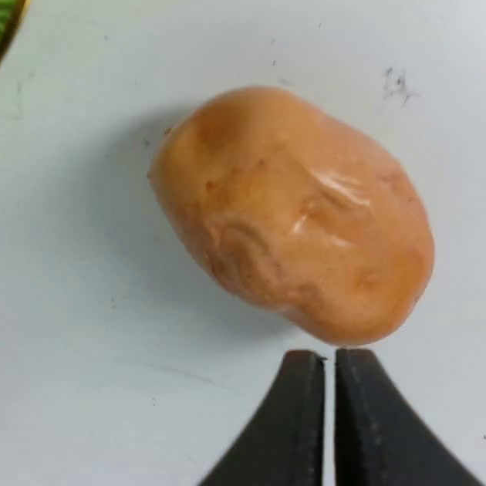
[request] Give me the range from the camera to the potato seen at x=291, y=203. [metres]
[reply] 0.21 m
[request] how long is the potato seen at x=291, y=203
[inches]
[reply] 4 in
